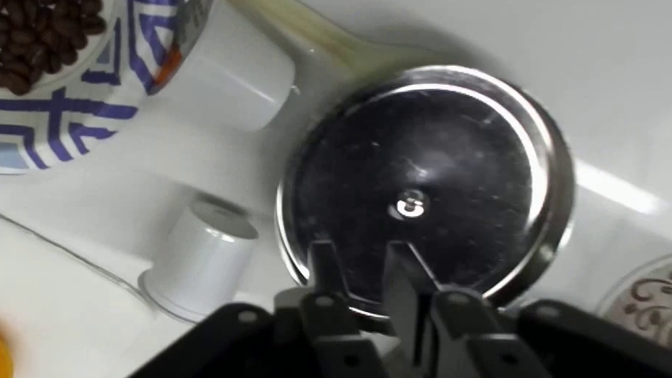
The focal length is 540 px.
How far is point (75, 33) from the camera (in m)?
0.22
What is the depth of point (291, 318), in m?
0.13
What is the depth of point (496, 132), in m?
0.22
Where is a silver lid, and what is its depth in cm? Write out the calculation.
Pixel: (426, 162)
Edge pixels: (274, 217), (574, 167)
Apparent span = √((574 − 274)² + (217 − 167)²) = 304 px
Physical span ≈ 12.7 cm
Distance from the camera = focal length × physical span ÷ apparent span = 540 × 12.7 ÷ 304 = 22.6 cm
